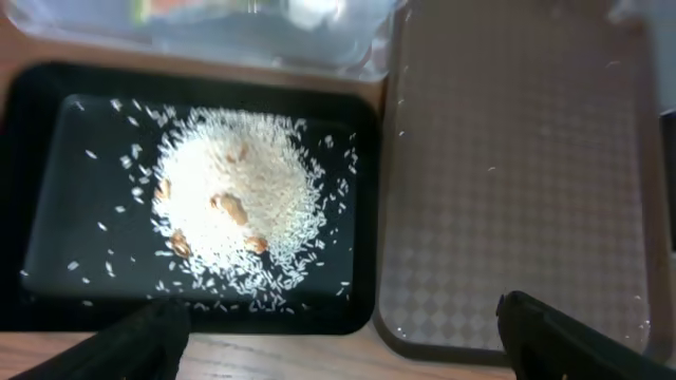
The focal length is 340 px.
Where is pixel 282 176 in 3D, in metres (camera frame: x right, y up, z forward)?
(-0.049, 0.012, 0.292)

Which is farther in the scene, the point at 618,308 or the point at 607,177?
the point at 607,177

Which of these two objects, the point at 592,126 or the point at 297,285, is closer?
the point at 297,285

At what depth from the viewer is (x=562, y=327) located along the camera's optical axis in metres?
0.07

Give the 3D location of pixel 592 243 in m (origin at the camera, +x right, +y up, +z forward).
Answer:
(0.247, -0.052, 0.334)

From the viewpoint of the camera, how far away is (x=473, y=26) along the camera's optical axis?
1.186 feet

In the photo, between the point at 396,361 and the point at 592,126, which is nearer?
the point at 396,361

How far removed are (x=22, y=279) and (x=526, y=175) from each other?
0.43 meters

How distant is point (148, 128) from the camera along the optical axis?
284 mm

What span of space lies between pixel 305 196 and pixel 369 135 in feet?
0.25

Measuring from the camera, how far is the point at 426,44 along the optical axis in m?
0.35

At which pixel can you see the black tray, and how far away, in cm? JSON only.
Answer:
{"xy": [43, 158], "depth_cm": 26.4}

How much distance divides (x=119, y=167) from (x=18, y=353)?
0.482 ft

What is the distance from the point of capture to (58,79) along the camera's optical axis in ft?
0.86

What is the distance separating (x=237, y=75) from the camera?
1.006ft

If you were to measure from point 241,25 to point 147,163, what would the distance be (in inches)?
5.81

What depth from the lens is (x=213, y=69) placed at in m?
0.30

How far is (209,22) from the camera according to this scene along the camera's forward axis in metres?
0.31
